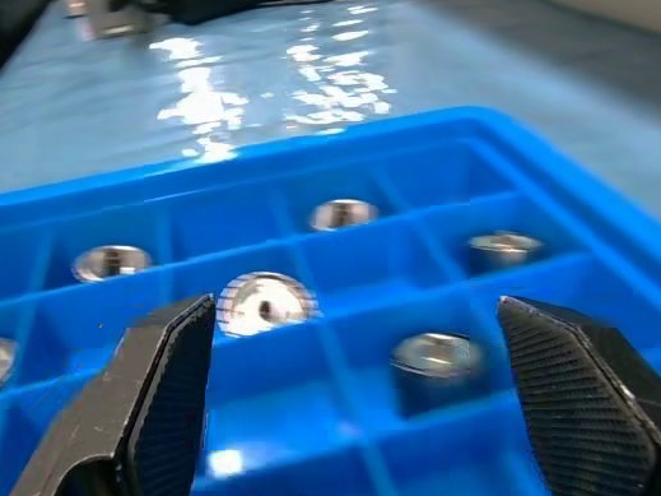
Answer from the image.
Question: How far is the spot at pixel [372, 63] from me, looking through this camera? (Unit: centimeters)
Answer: 49.1 centimeters.

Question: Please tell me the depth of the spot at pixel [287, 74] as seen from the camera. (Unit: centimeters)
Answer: 48.3 centimeters.

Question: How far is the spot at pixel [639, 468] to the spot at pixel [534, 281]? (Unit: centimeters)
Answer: 13.0 centimeters.

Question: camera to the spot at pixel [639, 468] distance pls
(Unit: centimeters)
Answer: 6.3 centimeters.

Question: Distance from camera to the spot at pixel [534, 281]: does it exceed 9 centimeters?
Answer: Yes.

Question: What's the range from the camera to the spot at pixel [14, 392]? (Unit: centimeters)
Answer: 15.4 centimeters.

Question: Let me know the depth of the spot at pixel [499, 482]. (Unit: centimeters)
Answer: 14.5 centimeters.

